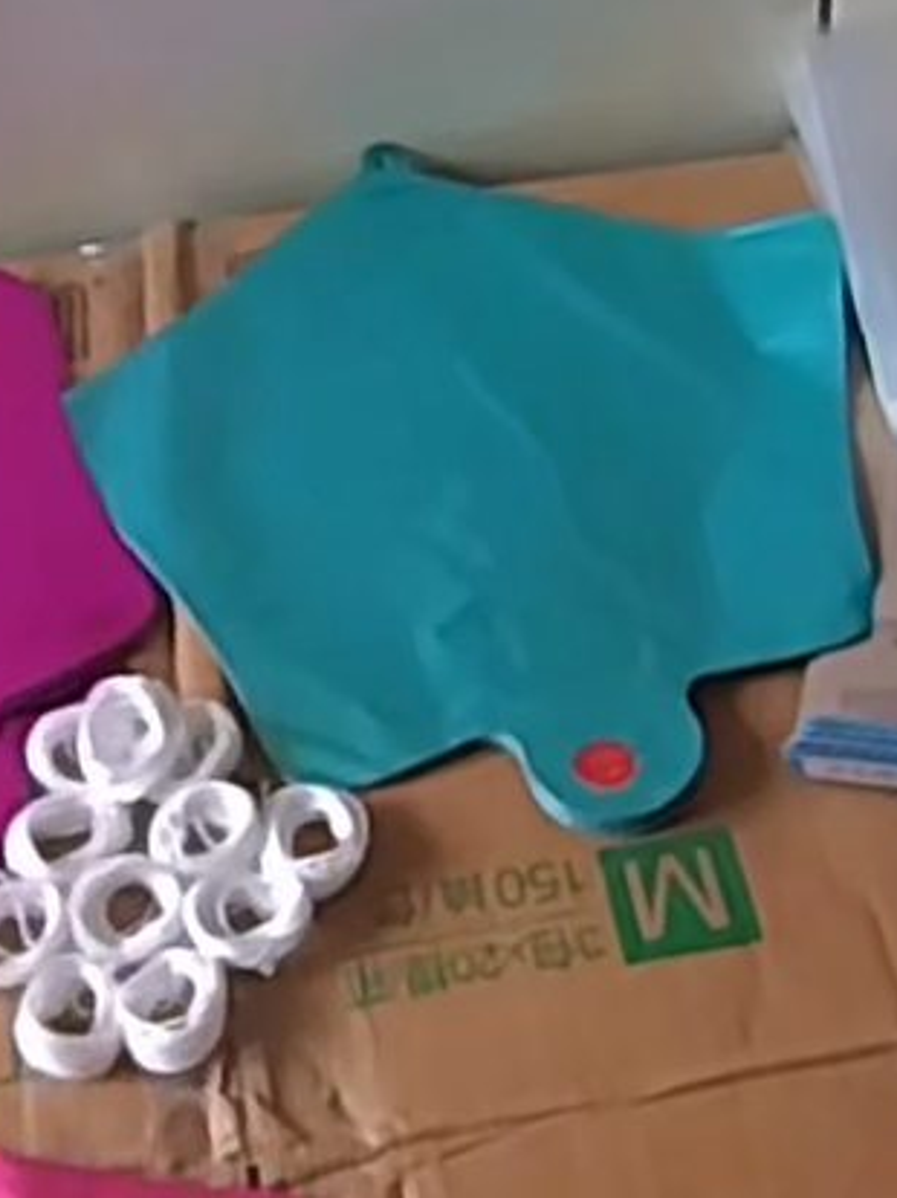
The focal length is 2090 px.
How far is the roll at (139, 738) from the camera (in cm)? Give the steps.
Endpoints: (131, 675), (131, 801)
Physical size ≈ 3.1 cm
Size in the image = 801 - 675 = 126 px
Depth = focal length × physical size / size in the image = 2090 × 3.1 / 126 = 51.4 cm
